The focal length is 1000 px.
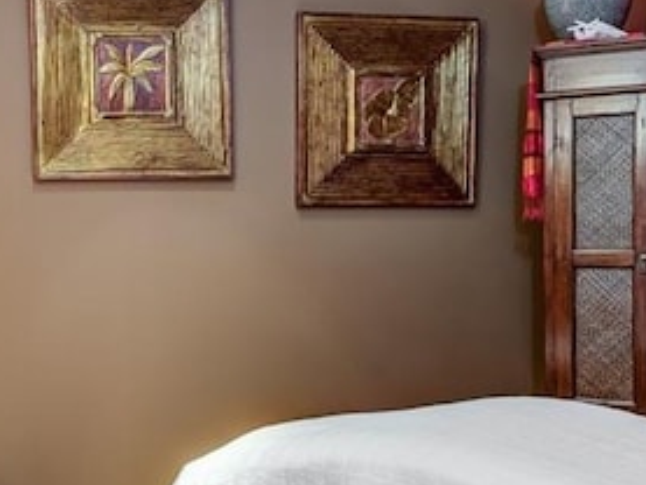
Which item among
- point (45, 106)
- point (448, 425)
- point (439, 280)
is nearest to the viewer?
point (448, 425)

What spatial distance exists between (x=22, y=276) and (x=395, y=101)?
4.42 ft

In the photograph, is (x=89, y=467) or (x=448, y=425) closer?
(x=448, y=425)

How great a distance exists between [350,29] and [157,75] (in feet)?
2.18

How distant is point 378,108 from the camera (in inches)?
132

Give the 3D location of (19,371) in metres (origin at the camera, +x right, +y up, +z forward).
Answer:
(-0.92, -0.40, 2.96)

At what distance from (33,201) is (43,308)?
332mm

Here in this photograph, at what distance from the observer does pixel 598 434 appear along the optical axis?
201cm

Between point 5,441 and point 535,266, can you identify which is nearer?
point 5,441

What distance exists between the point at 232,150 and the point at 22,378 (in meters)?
0.97

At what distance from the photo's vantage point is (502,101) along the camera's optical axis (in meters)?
3.53

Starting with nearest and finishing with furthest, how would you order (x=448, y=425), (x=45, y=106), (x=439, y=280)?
1. (x=448, y=425)
2. (x=45, y=106)
3. (x=439, y=280)

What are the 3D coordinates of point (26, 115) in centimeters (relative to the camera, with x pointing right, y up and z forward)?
(-90, 39, 294)

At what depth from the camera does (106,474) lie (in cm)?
308

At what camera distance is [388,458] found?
5.94ft

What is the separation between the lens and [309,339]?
3.32 meters

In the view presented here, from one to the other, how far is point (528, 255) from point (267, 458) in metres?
1.88

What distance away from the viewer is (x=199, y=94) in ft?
10.2

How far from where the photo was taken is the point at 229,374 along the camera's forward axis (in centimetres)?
323

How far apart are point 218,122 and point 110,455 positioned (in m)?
1.10

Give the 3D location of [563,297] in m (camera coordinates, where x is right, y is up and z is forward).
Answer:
(0.72, -0.16, 3.22)

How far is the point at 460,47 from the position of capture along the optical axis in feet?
11.3
